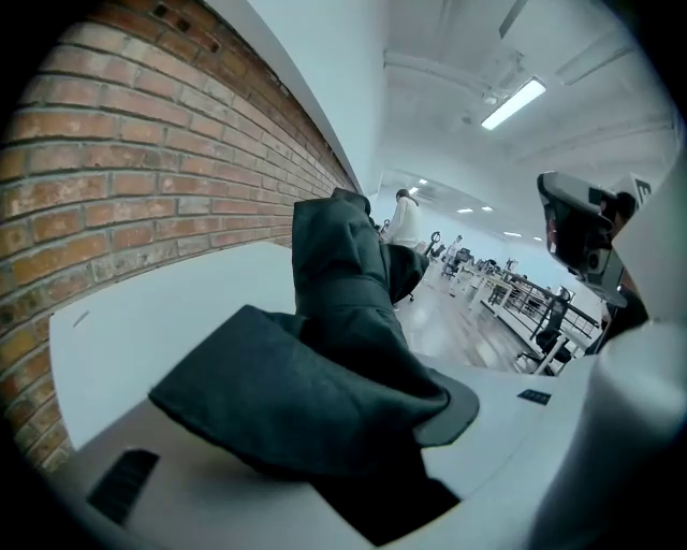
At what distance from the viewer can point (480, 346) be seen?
1589mm

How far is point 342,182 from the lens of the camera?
1.653 m

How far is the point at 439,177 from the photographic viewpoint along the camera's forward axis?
2451 millimetres

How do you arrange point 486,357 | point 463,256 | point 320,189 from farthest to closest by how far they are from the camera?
point 463,256 > point 486,357 > point 320,189

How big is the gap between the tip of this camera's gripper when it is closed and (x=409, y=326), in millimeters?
1856

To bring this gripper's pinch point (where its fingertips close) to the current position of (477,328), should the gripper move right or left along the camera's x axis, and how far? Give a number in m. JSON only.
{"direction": "right", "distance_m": 2.021}

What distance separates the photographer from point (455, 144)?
205.9 cm

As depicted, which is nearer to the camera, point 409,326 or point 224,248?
point 224,248

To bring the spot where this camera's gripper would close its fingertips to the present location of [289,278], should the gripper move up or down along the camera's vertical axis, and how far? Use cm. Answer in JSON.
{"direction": "up", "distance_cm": 4.0}

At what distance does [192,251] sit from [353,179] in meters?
1.792

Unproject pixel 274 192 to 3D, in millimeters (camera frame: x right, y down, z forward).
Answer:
(-328, -384, 687)

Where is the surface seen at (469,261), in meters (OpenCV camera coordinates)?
(3.197, -0.321, 3.536)

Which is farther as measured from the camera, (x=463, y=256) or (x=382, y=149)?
(x=463, y=256)

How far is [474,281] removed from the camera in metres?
3.279

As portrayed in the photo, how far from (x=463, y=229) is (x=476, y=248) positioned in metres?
0.676

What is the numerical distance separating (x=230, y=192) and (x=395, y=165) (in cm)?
295.2

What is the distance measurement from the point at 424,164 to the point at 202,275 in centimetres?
335.4

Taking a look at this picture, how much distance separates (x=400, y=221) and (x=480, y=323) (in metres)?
2.204

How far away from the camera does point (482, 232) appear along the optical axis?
3775mm

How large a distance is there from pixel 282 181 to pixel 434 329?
2.086 metres

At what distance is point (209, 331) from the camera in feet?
0.695

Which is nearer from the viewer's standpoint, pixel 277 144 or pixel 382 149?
pixel 277 144

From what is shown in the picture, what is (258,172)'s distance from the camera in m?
0.541

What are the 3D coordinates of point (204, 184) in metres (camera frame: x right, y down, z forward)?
(-0.407, -0.263, 0.351)

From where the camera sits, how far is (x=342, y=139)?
880mm

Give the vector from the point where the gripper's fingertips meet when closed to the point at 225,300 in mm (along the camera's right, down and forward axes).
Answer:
(-252, 1, 182)

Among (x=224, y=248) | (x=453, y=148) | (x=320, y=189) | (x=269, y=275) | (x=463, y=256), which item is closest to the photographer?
(x=269, y=275)
